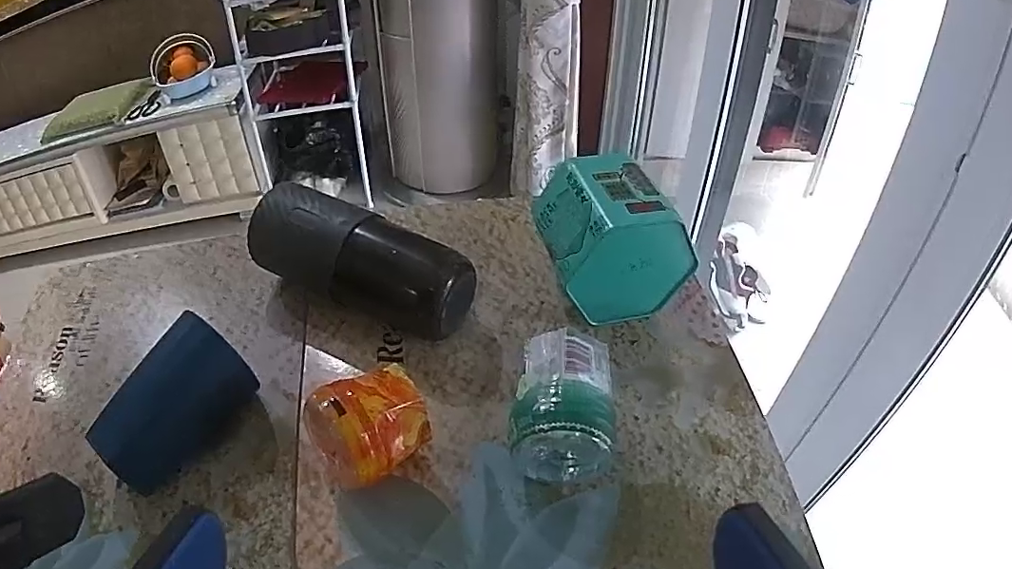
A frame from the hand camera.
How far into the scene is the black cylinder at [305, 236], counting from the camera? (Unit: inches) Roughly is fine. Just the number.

16

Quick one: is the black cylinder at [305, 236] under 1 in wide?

no

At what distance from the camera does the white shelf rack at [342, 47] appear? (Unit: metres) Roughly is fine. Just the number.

1.40

